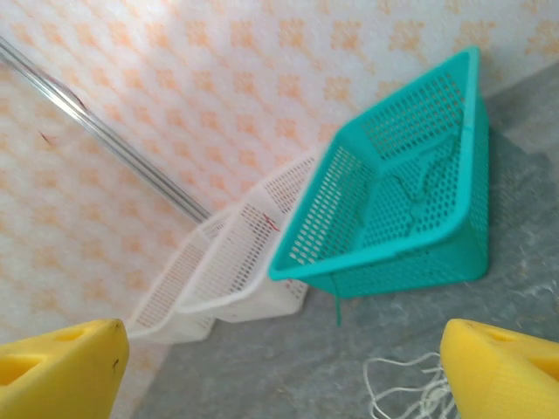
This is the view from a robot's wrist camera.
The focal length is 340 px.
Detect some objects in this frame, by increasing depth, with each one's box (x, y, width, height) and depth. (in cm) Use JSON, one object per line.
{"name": "white string", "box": [362, 353, 93, 66], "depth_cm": 28.7}
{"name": "teal plastic basket", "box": [269, 47, 219, 251], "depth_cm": 52.5}
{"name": "white plastic basket", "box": [176, 151, 143, 171], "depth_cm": 68.4}
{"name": "white plastic basket", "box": [127, 207, 107, 137], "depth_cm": 82.6}

